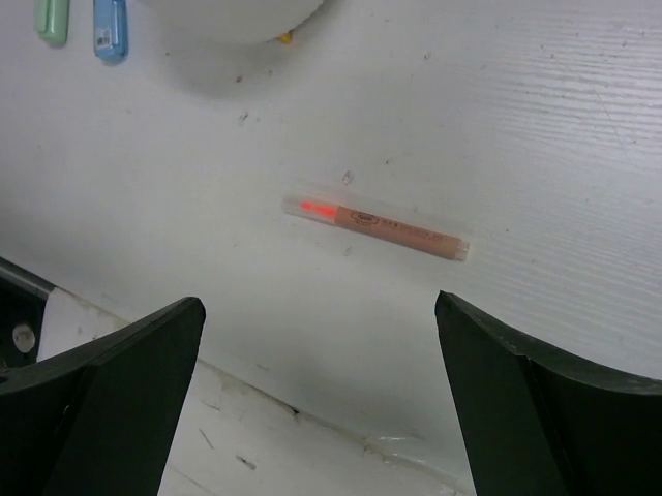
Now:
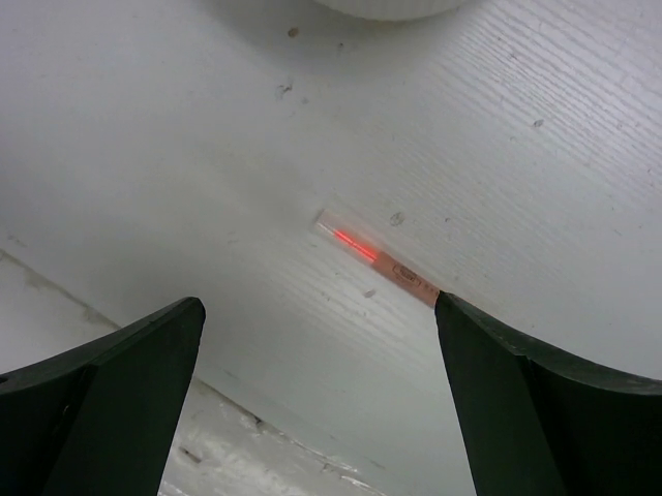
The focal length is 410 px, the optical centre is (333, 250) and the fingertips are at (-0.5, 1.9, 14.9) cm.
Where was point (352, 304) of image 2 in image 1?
[337, 269]
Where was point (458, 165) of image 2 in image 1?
[380, 115]
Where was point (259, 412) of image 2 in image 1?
[293, 403]
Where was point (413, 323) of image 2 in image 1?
[390, 268]
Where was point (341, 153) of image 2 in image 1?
[291, 144]
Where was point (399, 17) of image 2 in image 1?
[288, 28]
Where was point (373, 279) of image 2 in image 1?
[346, 237]
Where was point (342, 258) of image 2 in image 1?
[316, 228]
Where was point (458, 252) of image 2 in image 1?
[406, 185]
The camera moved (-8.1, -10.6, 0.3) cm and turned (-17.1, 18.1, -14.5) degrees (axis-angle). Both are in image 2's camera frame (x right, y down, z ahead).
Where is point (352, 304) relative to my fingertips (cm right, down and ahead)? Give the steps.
In image 1: (337, 269)
Lens distortion: small
Corrected for the turn = (337, 269) rotated by (17.1, -18.1, 14.5) degrees = (213, 125)
Disparity in y = 125 − 304 = -179 px
Pixels from centre = 125 − 250 = -125 px
Depth = (focal length × move down − pixels from centre × move ahead) ÷ disparity = (410 × (-10.6) − (-125) × 0.3) ÷ (-179) = (-4346 − (-37.5)) ÷ (-179) = -4308.5 ÷ (-179) = 24.1 cm
Right of the camera = (x − centre x) × depth ÷ focal length = (352 − 333) × 24.1 ÷ 410 = 1.1 cm
Down from the camera = (y − centre y) × depth ÷ focal length = (304 − 250) × 24.1 ÷ 410 = 3.2 cm
From the fingertips = (right, down, depth) − fingertips = (1.1, 3.2, 24.1) − (-0.5, 1.9, 14.9) = (1.6, 1.3, 9.2) cm
Between the fingers? no
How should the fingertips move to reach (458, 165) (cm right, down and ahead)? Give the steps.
In image 1: (380, 115)
Lens distortion: small
Corrected for the turn = (380, 115) rotated by (17.1, -18.1, 14.5) degrees = (302, -38)
Disparity in y = -38 − 165 = -203 px
Pixels from centre = -38 − 250 = -288 px
Depth = (focal length × move down − pixels from centre × move ahead) ÷ disparity = (410 × (-10.6) − (-288) × 0.3) ÷ (-203) = (-4346 − (-86.4)) ÷ (-203) = -4259.6 ÷ (-203) = 21.0 cm
Right of the camera = (x − centre x) × depth ÷ focal length = (458 − 333) × 21.0 ÷ 410 = 6.4 cm
Down from the camera = (y − centre y) × depth ÷ focal length = (165 − 250) × 21.0 ÷ 410 = -4.4 cm
From the fingertips = (right, down, depth) − fingertips = (6.4, -4.4, 21.0) − (-0.5, 1.9, 14.9) = (6.9, -6.3, 6.1) cm
Between the fingers? no
